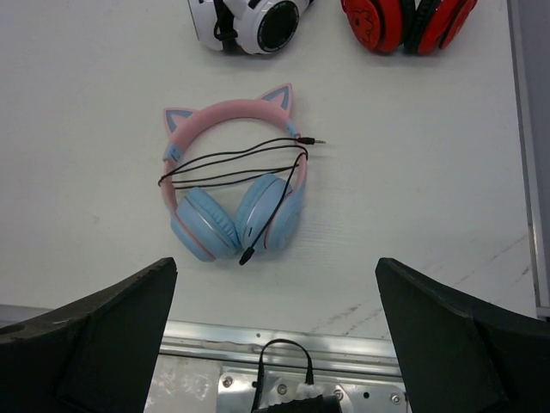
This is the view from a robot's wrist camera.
Check whether the distance from the camera to the headphones seen at (205, 225) is below 50 cm.
A. Yes B. No
=> A. Yes
what is distance of the point at (498, 301) to the camera
A. 61.7 cm B. 37.9 cm C. 163.8 cm D. 100.6 cm
=> B. 37.9 cm
Range to the point at (109, 378)?
A. 9.0 cm B. 67.8 cm C. 17.7 cm D. 34.6 cm
=> A. 9.0 cm
closer to camera: the point at (410, 394) or the point at (171, 112)?
A. the point at (410, 394) B. the point at (171, 112)
=> A. the point at (410, 394)
Identify whichever of the point at (136, 356) and the point at (196, 238) lies farther from the camera.
A. the point at (136, 356) B. the point at (196, 238)
=> B. the point at (196, 238)
From this vantage point, how far off is the point at (156, 351)?
A. 12.5 cm B. 4.7 cm C. 20.3 cm D. 7.7 cm
=> A. 12.5 cm
From the headphones seen at (205, 225), how far is the point at (498, 301)?
A. 33.6 cm B. 22.2 cm
=> A. 33.6 cm
how far away is the point at (109, 378) from the point at (136, 356)
=> 1.6 cm
